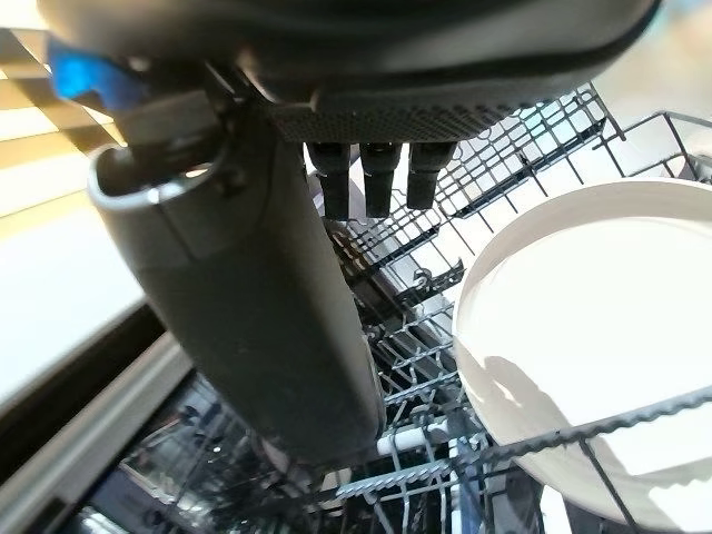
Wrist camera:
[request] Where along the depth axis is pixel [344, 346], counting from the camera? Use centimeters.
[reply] around 7.8 centimeters
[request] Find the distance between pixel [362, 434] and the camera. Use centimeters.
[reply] around 9.6 centimeters
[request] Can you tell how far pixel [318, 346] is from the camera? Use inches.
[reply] around 2.8 inches
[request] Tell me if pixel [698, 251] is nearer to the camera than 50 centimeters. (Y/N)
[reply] Y
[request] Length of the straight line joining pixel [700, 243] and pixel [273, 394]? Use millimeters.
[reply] around 255 millimeters
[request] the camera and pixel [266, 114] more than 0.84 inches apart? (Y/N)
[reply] Y
